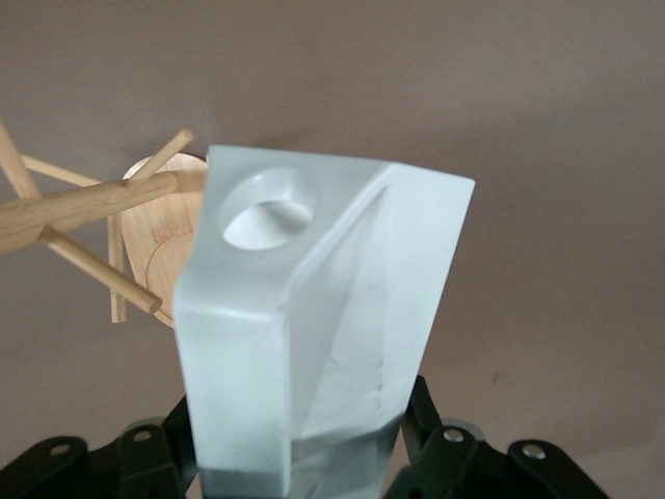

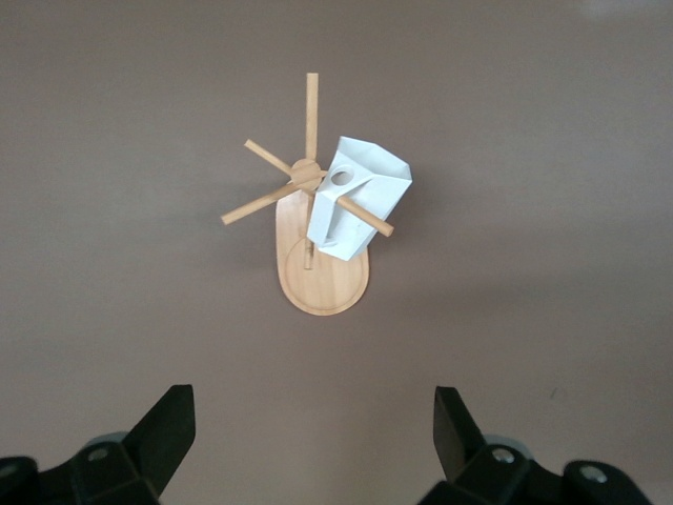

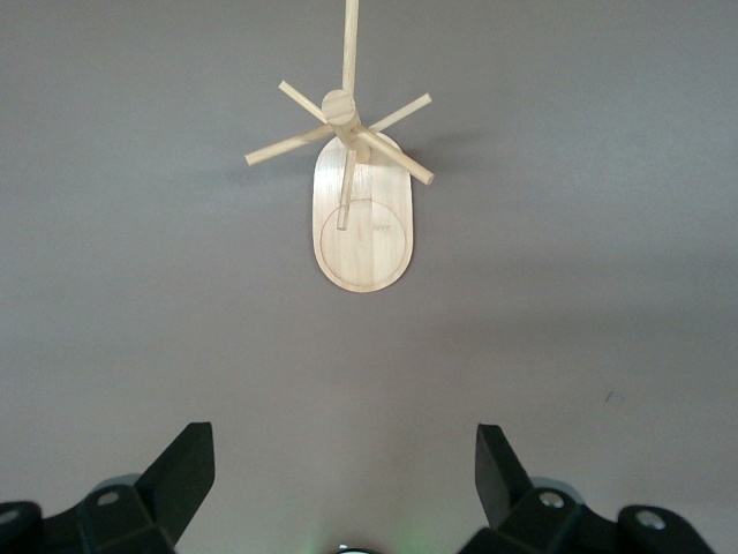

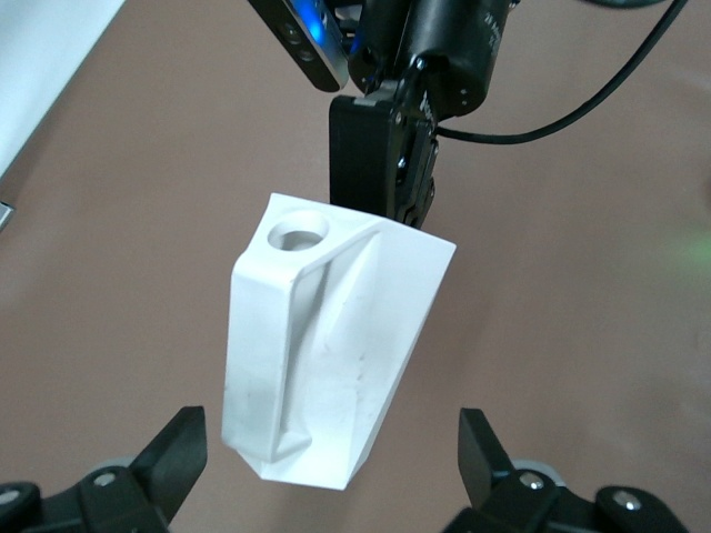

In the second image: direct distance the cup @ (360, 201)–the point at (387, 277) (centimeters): 28.0
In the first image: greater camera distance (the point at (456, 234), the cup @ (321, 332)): point at (456, 234)
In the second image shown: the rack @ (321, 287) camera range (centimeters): 62.4
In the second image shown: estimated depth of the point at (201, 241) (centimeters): 62.3
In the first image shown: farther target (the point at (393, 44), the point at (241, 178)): point at (393, 44)
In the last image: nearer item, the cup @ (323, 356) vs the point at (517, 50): cup @ (323, 356)
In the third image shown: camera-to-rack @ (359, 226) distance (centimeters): 61.2
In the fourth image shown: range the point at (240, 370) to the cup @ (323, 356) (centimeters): 3.5
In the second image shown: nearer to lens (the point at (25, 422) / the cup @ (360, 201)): cup @ (360, 201)
